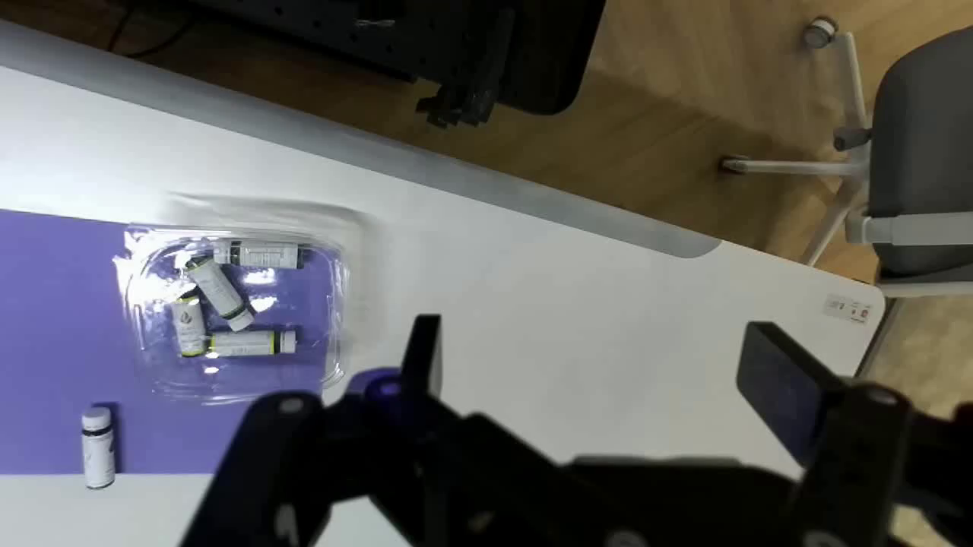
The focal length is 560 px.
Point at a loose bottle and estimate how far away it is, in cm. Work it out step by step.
Pixel: (99, 451)
Edge pixels: (96, 405), (100, 487)
Apparent size = sqrt((100 - 96)**2 + (487 - 405)**2) = 82 px
True size ~ 8.4 cm
Distance = focal length * true size / apparent size = 560 * 8.4 / 82 = 57.4 cm
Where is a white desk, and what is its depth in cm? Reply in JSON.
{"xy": [532, 303], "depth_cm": 65.2}
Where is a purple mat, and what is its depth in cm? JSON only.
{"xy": [61, 342], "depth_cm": 51.5}
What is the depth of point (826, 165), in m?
1.44
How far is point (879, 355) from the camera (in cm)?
199.9
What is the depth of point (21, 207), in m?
0.48
